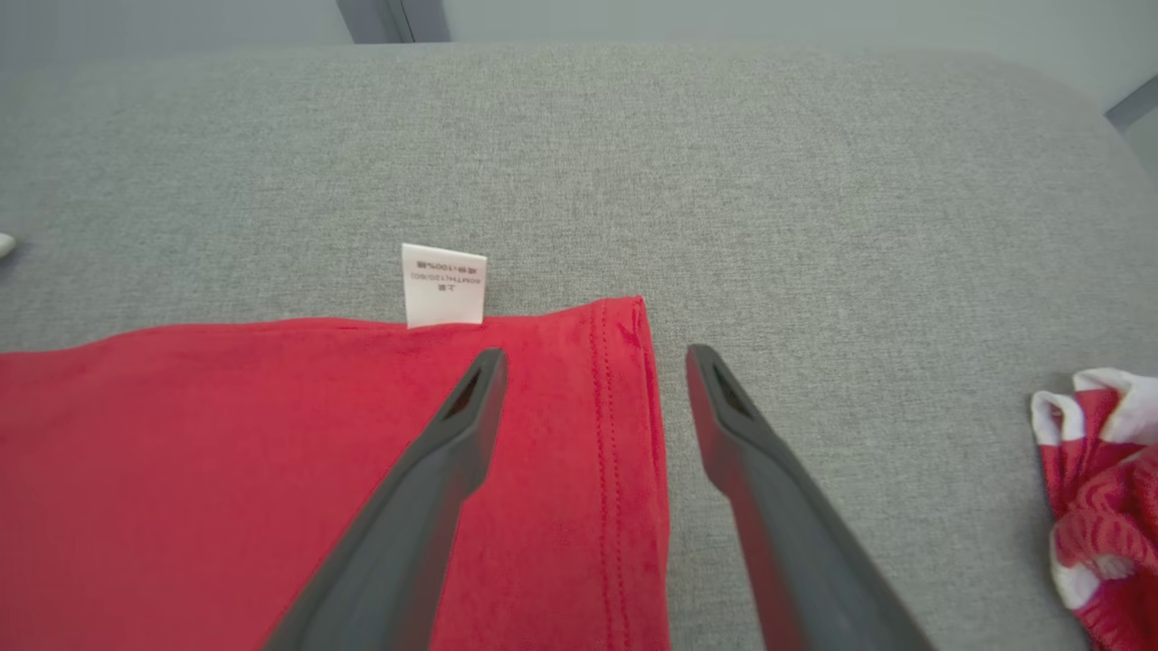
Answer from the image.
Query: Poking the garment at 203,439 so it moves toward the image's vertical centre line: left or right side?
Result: left
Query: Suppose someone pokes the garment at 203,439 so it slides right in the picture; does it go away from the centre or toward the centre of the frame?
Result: toward the centre
